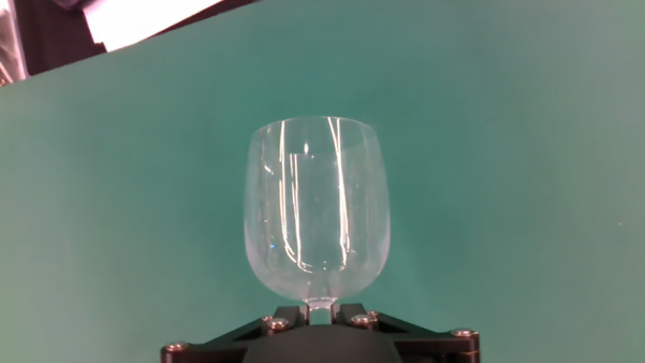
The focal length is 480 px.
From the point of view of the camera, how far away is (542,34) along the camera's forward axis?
0.441 m

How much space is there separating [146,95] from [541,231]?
0.365 meters

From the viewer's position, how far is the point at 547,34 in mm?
440

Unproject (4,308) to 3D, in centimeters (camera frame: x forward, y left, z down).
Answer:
(40.7, 26.6, 10.7)

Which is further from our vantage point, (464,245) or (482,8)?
(482,8)

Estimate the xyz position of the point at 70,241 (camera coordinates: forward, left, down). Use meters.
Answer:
(0.418, 0.216, 0.051)

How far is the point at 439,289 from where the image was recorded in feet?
1.285

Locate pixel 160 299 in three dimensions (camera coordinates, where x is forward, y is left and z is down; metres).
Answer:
(0.402, 0.134, 0.097)

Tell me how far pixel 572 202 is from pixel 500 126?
0.283 ft

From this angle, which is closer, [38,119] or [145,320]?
[145,320]

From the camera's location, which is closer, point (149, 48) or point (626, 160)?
point (626, 160)

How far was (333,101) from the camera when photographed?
1.433ft

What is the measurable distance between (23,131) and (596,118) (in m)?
0.510

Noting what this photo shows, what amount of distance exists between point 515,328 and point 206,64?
34.9 cm

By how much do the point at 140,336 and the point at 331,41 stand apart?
1.000 ft

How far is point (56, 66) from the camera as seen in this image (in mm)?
458

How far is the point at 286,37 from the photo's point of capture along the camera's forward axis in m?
0.454

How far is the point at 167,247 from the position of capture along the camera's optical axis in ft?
1.354

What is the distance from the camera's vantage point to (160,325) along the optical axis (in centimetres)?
39.6

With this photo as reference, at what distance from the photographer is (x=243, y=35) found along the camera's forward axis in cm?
45.7

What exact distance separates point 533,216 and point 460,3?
20.5cm
